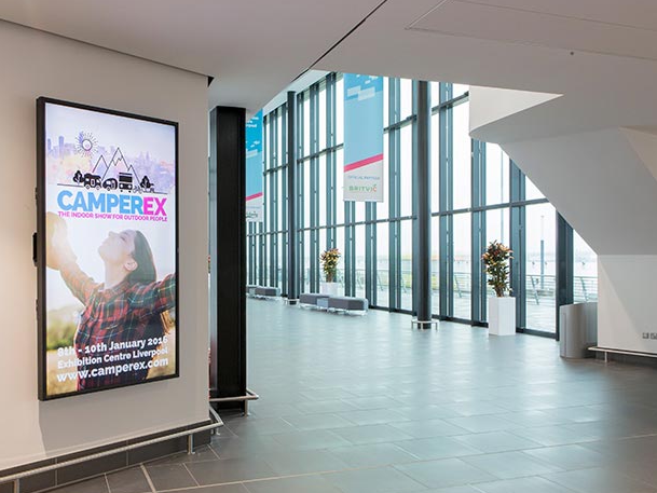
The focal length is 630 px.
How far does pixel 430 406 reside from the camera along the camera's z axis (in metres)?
7.15

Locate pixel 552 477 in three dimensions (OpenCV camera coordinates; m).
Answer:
(1.69, 1.75, 4.85)

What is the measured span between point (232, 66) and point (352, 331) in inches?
388

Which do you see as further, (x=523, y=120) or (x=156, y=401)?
(x=523, y=120)

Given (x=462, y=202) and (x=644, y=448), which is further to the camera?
(x=462, y=202)

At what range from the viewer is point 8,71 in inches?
166

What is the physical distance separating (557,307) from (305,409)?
8120 millimetres

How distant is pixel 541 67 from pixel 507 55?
523mm

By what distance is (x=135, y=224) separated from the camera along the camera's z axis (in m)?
4.85

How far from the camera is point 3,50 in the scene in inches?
166

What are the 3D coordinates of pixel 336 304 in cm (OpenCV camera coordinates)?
(22, 180, 1943)

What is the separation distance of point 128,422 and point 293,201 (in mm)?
19956

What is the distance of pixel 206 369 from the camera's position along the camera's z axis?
5.54m

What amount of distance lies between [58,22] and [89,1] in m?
0.46

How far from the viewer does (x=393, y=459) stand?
5216 mm

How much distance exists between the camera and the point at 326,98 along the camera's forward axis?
2441cm

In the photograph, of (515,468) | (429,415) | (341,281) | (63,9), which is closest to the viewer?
(63,9)

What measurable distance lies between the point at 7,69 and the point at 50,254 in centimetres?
130

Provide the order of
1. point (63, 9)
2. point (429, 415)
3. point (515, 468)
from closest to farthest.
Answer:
point (63, 9)
point (515, 468)
point (429, 415)

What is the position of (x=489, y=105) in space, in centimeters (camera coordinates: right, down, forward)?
(202, -178, 810)

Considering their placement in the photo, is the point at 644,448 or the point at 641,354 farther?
the point at 641,354

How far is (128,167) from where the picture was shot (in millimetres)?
4812

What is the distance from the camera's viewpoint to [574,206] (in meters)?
10.1
